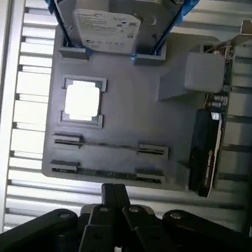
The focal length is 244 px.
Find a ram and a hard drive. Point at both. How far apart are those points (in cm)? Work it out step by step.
Ram: pixel (111, 146), depth: about 31.5 cm
Hard drive: pixel (115, 17), depth: about 21.0 cm
Difference across the image: about 12.5 cm
Depth difference = 31.5 - 21.0 = 10.5 cm
Distance = sqrt(difference across the image^2 + depth difference^2) = sqrt(12.5^2 + 10.5^2) = 16.3 cm
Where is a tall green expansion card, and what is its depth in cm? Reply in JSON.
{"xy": [210, 150], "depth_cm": 24.6}
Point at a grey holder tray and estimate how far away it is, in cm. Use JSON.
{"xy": [145, 107], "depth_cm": 31.9}
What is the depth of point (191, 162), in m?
0.28
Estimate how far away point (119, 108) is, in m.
0.32
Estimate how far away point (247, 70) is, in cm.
32.1
